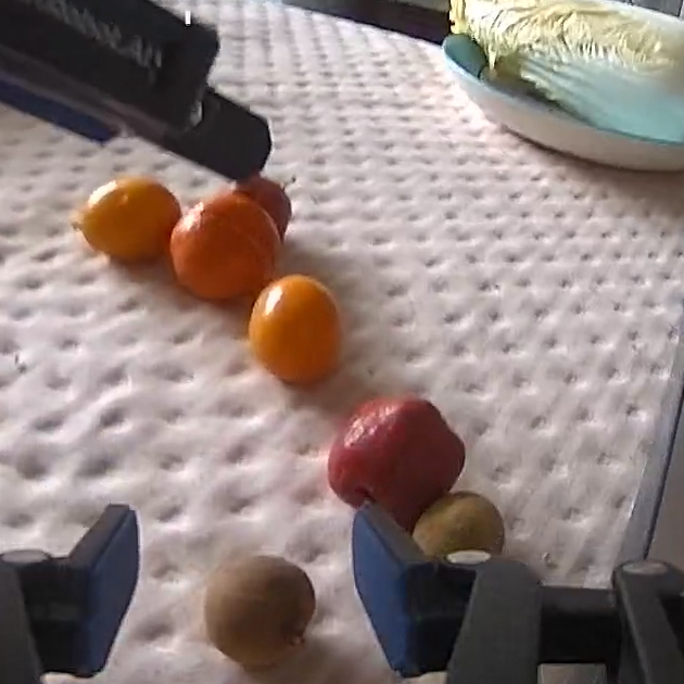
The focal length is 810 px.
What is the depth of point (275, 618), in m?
0.167
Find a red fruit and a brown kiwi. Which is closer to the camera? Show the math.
Red fruit: pixel (396, 460), depth ≈ 19.9 cm
Brown kiwi: pixel (258, 610), depth ≈ 16.7 cm
Comparison: 16.7 < 19.9
Answer: brown kiwi
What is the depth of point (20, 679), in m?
0.066
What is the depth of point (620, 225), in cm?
37.0
